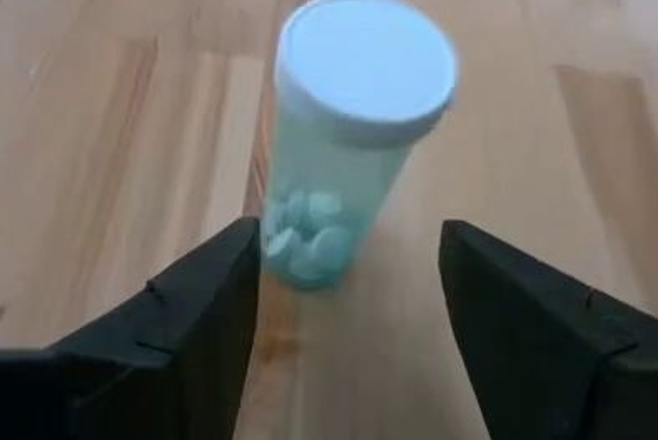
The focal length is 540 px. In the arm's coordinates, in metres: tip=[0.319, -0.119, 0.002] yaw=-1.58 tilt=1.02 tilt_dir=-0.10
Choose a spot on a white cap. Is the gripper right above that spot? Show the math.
White cap: at (368, 66)
Going straight down, the gripper lands at: (360, 245)
Offset right in the picture ~ -0.009 m
Offset up in the picture ~ 0.004 m
Picture right, in the arm's axes = (cos(yaw), sin(yaw)) = (cos(-1.58), sin(-1.58)) = (-0.009, -1.000)
Picture up, in the arm's axes = (-sin(yaw), cos(yaw)) = (1.000, -0.009)
Move = offset right * picture right + offset up * picture up = -0.009 * (-0.009, -1.000) + 0.004 * (1.000, -0.009) = (0.004, 0.009) m
Goal = tip + move = (0.319, -0.119) + (0.004, 0.009) = (0.323, -0.110) m
Length of the move = sqrt(0.004**2 + 0.009**2) = 0.010 m
Lined up (within 0.02 m)? 0.010 < 0.02, so yes
